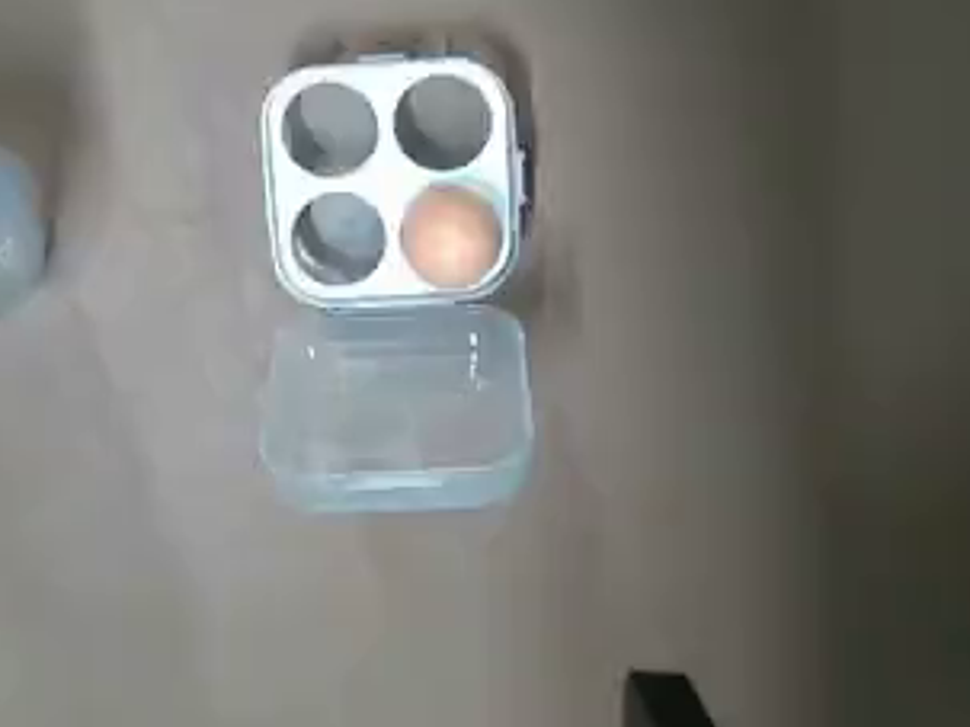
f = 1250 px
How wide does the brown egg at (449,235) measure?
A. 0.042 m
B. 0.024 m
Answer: A
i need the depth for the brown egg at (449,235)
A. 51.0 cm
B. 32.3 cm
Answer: A
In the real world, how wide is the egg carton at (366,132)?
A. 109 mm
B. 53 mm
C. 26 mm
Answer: A
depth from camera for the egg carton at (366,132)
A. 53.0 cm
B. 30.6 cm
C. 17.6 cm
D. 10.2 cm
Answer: A
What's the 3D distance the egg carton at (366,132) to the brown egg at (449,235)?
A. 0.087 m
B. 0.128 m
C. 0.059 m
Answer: C
